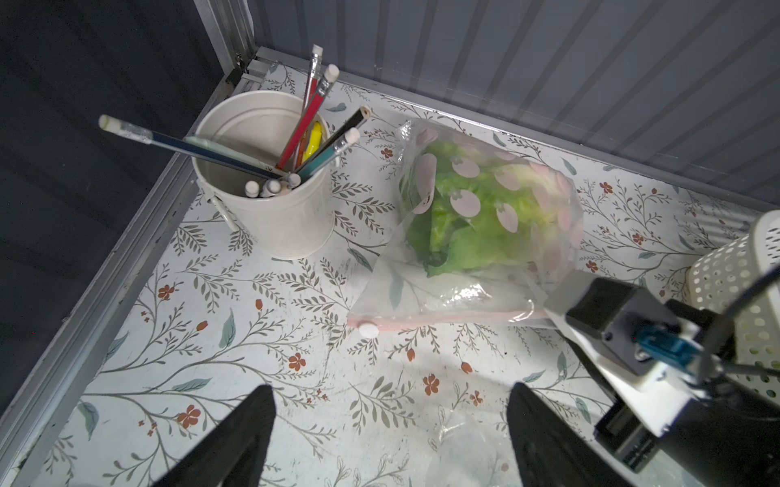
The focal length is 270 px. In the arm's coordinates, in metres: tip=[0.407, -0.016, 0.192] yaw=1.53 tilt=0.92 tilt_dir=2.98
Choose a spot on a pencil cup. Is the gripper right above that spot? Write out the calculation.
Pencil cup: at (278, 223)
Spot straight below the gripper: (362, 387)
Gap right in the image ≈ -0.075 m
Gap up in the image ≈ 0.110 m
Image right, in the arm's axes = (cos(yaw), sin(yaw)) = (cos(1.53), sin(1.53)) = (0.041, 0.999)
Image up, in the arm's axes = (-sin(yaw), cos(yaw)) = (-0.999, 0.041)
Move = gap right × image right + gap up × image up = -0.075 × (0.041, 0.999) + 0.110 × (-0.999, 0.041) = (-0.113, -0.070) m
Target = tip + move = (0.407, -0.016) + (-0.113, -0.070) = (0.294, -0.086) m
Length of the move = √((-0.113)² + (-0.070)²) = 0.133 m
Lined up (within 0.02 m)? 0.133 ≥ 0.02, so no
